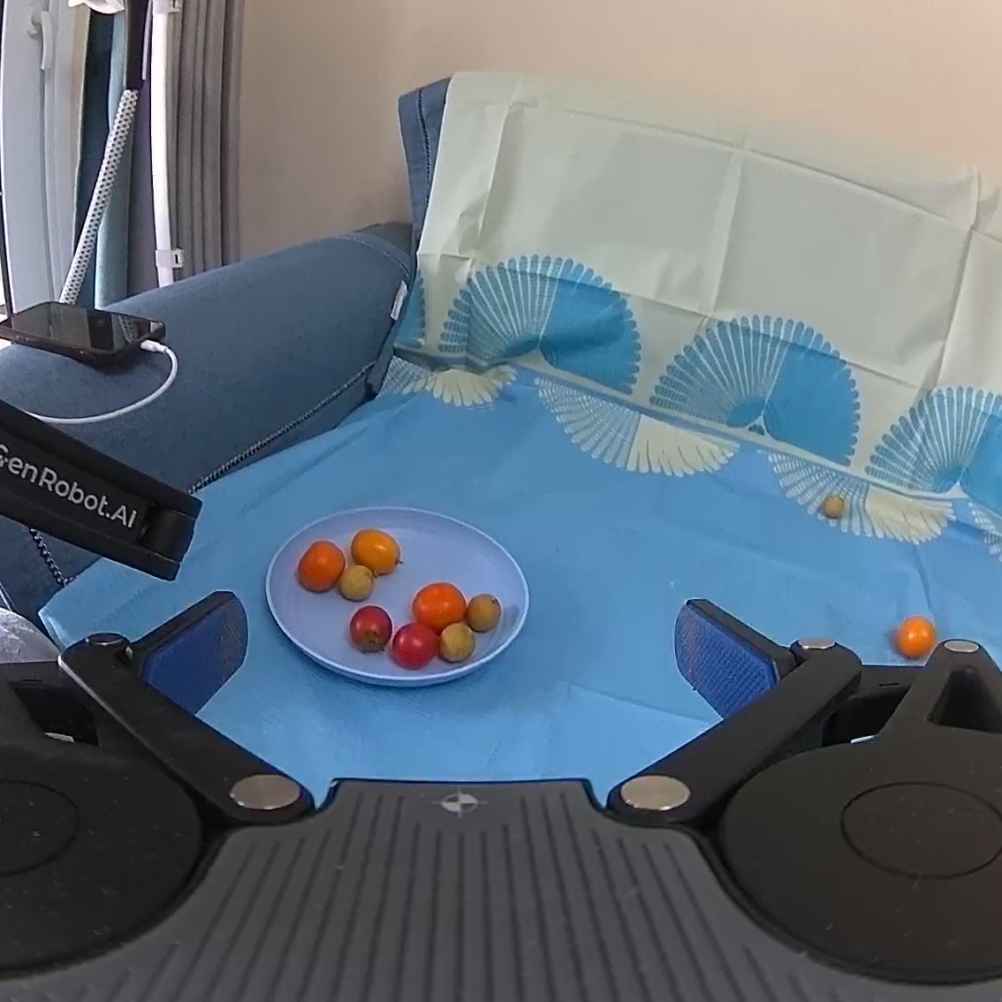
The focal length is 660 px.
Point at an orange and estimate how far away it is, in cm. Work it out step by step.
Location: (436, 604)
Edges: (413, 619), (462, 593)
Apparent size = √((462 - 413)² + (619 - 593)²) = 55 px
Real size ≈ 3.8 cm
Distance = focal length · real size / apparent size = 660 · 3.8 / 55 = 45.6 cm
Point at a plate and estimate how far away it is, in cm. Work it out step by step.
Location: (436, 549)
Edges: (268, 597), (527, 597)
Apparent size = 527 - 268 = 259 px
Real size ≈ 18.7 cm
Distance = focal length · real size / apparent size = 660 · 18.7 / 259 = 47.7 cm
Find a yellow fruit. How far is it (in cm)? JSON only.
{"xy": [481, 612], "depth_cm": 45.1}
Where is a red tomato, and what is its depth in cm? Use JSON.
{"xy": [417, 645], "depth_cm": 41.7}
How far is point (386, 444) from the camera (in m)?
0.673
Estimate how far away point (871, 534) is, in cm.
59.8
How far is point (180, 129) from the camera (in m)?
0.921
